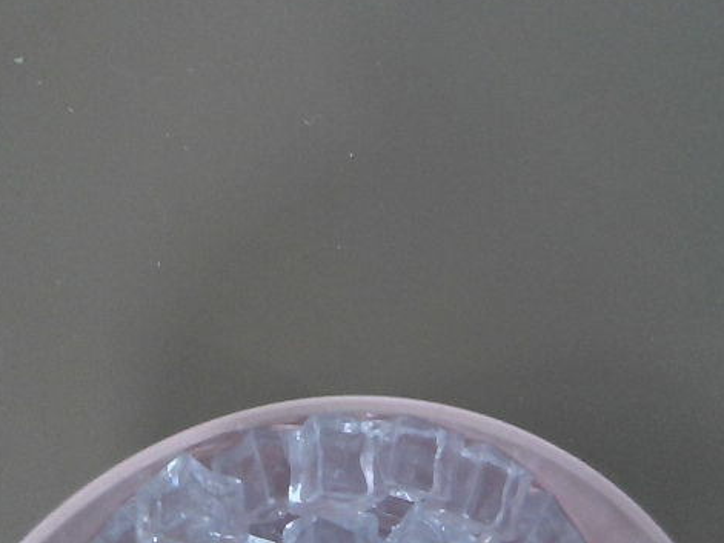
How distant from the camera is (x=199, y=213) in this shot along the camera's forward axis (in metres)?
0.257

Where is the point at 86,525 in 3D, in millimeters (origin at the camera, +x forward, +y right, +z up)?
(172, -65, -60)

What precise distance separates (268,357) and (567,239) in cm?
12.0

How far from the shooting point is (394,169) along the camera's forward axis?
10.36 inches

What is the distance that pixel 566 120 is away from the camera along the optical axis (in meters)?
0.269

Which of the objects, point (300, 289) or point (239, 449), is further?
point (300, 289)

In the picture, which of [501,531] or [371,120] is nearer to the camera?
[501,531]

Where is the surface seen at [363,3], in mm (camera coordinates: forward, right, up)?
(263, 1, 99)

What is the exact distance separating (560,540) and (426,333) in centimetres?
8.6

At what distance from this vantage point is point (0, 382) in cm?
25.1

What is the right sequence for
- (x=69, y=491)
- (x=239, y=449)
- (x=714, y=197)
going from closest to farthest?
(x=239, y=449), (x=69, y=491), (x=714, y=197)

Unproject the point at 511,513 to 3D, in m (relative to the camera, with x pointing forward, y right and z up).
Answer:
(0.205, 0.043, -0.069)

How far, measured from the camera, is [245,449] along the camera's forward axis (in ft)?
0.627

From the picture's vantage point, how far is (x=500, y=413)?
26.6 centimetres

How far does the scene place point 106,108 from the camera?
25.5cm

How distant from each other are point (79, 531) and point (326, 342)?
0.110m

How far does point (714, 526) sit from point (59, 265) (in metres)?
0.262

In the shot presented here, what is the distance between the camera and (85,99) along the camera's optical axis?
0.254 metres

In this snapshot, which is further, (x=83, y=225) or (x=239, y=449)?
(x=83, y=225)

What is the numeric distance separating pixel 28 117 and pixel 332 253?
0.116 meters

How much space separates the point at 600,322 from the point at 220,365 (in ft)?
0.465

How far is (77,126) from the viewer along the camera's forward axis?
254mm

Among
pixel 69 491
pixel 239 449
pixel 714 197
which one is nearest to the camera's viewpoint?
pixel 239 449
